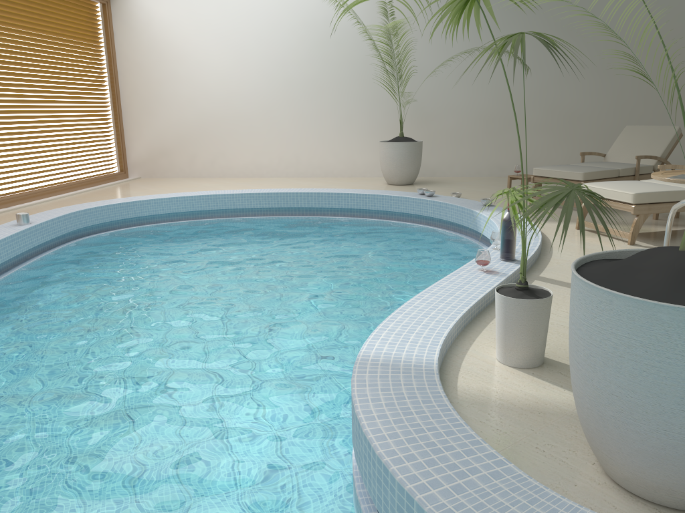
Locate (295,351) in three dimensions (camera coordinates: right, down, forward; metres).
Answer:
(-0.28, 0.56, 3.50)

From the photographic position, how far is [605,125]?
9379mm

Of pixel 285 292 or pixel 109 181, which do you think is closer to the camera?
pixel 285 292

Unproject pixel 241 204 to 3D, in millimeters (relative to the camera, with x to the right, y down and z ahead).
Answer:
(-1339, -694, 7840)

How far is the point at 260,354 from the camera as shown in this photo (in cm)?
347

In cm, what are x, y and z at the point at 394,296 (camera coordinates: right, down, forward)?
(39, 30, 449)

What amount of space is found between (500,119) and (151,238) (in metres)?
5.84

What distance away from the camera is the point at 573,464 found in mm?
1911

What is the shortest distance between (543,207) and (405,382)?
0.85 meters

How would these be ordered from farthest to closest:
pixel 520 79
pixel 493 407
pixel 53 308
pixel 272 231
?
pixel 520 79
pixel 272 231
pixel 53 308
pixel 493 407

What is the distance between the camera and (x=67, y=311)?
14.0 ft

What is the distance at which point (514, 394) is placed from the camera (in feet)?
7.82

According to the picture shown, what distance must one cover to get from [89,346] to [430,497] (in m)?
2.68

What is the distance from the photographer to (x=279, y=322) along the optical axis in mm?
3973

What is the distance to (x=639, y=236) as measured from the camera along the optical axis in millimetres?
5173

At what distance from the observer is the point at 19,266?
5.55m

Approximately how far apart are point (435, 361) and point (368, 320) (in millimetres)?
1480

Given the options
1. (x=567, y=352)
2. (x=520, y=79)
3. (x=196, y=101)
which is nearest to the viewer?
(x=567, y=352)

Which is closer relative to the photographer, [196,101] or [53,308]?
[53,308]

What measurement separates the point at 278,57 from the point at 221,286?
6038 mm

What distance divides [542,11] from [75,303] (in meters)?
8.02

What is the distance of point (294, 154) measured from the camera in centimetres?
1010

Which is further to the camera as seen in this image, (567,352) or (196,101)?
(196,101)
